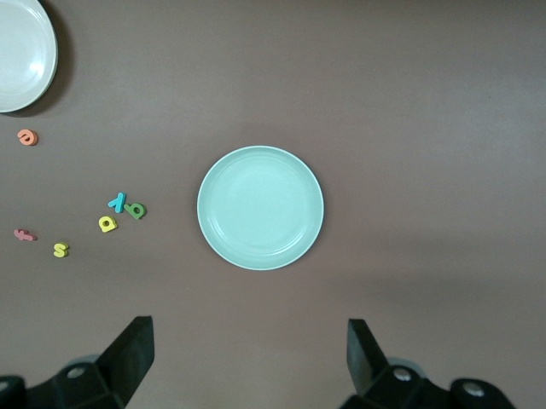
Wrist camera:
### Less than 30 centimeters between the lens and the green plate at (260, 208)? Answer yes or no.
No.

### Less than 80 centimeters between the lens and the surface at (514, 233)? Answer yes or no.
Yes.

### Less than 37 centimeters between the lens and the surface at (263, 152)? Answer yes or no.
No.

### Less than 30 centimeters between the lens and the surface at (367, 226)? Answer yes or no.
No.

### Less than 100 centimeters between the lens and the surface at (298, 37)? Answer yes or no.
Yes.

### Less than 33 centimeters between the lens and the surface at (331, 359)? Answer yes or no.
No.

